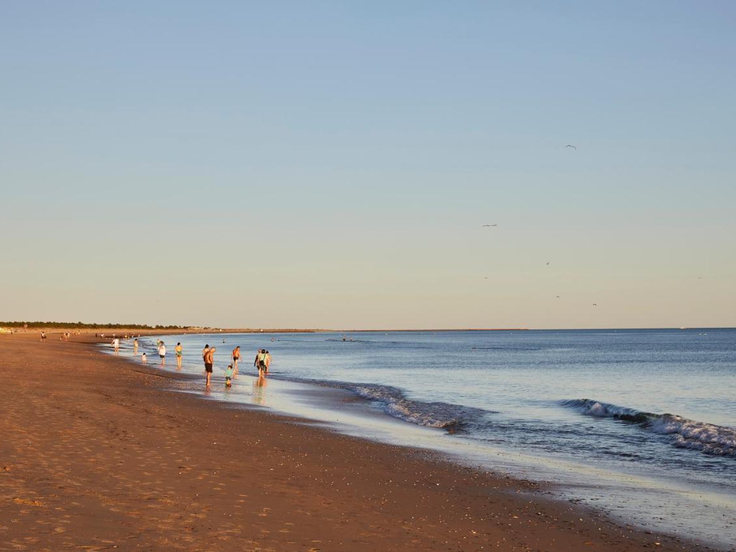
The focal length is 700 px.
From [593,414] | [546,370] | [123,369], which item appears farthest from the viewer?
[546,370]

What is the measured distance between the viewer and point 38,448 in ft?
43.1

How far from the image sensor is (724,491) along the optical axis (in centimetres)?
1410

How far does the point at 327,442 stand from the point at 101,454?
6163 mm

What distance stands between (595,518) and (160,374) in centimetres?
3626

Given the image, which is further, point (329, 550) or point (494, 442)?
point (494, 442)

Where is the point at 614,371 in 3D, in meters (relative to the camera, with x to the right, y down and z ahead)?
(20.91, 8.09, 59.96)

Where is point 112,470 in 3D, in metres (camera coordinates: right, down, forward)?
(-4.29, 3.26, 11.68)

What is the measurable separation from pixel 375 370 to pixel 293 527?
5133cm

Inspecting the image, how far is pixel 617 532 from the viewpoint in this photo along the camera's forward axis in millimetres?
10088

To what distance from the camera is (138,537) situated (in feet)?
26.4

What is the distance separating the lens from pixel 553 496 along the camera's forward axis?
12473 mm

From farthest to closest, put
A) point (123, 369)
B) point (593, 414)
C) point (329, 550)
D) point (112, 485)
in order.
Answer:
point (123, 369), point (593, 414), point (112, 485), point (329, 550)

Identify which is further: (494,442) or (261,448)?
(494,442)

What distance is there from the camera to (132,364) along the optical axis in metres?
52.7

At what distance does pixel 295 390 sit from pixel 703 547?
28623mm

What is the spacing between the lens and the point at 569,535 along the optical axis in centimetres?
981

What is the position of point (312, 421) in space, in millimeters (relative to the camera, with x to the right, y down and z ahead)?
(-1795, 4748, 22811)

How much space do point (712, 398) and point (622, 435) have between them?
16.6 m

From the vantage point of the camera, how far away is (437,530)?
9606 mm

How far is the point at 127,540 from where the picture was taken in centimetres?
792

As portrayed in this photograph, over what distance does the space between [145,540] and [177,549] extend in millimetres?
439

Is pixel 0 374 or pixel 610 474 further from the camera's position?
pixel 0 374
